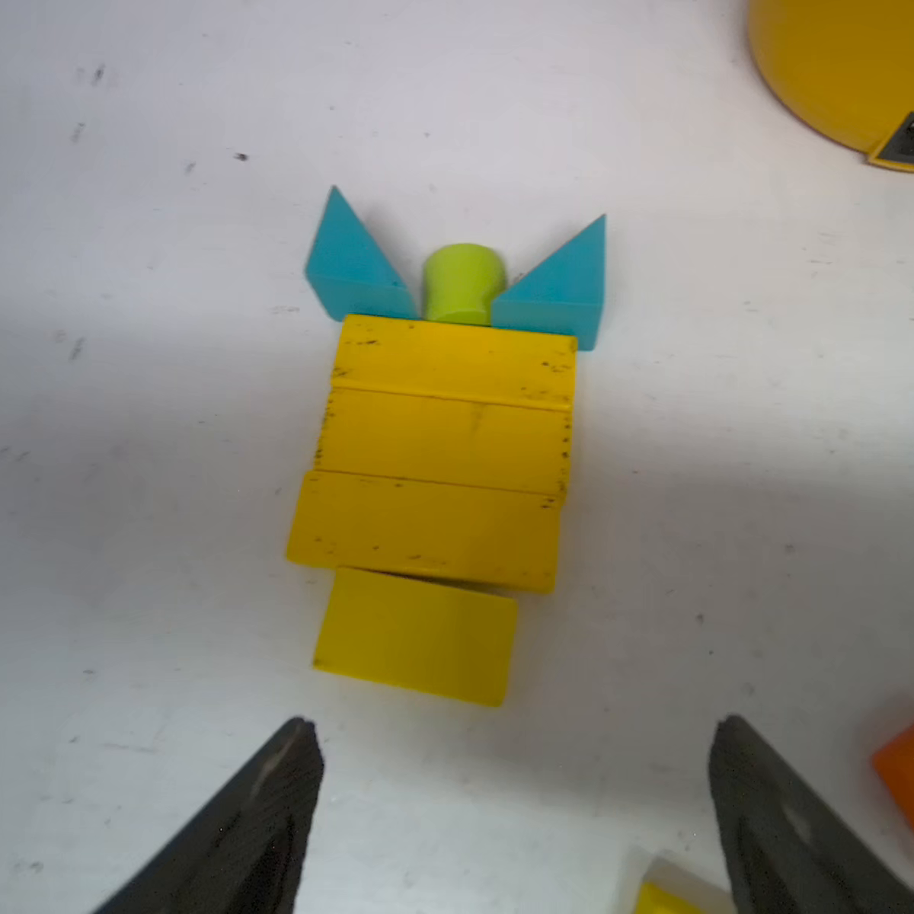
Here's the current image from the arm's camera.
1. What offset, measured in the gripper's frame, separates the fingertips from the green peg in metres? Reply in plain English.
The fingertips will meet the green peg after a gripper-frame move of 0.022 meters to the left, 0.055 meters up and 0.145 meters forward.
2. What offset, measured in the gripper's frame, separates the fingertips from the yellow blocks in metres? Reply in plain English.
The fingertips will meet the yellow blocks after a gripper-frame move of 0.025 meters to the left, 0.010 meters up and 0.101 meters forward.
